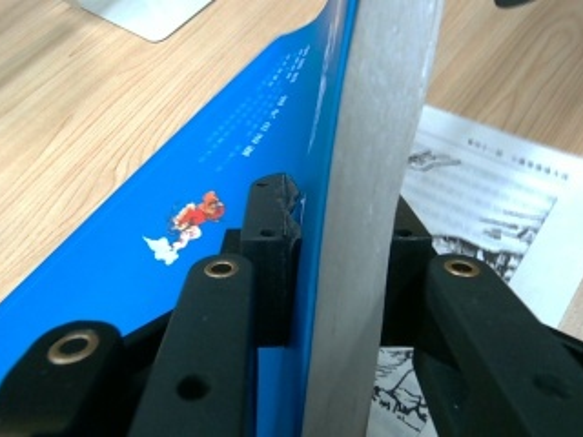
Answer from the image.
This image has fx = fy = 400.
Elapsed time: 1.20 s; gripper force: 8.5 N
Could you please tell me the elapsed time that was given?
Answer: 1.20 s
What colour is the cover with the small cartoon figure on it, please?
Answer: The cover is bright blue.
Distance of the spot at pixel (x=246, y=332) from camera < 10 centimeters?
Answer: Yes
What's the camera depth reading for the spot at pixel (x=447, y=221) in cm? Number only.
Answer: 16.9
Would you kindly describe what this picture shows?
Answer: A black gripper is holding a blue-covered book upright over a light wood-grain table, with a printed black-and-white page lying to the right.
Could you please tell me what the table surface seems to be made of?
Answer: The table surface seems to be made of light wood or a wood-look material.
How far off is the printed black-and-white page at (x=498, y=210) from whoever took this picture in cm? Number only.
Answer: 16.7
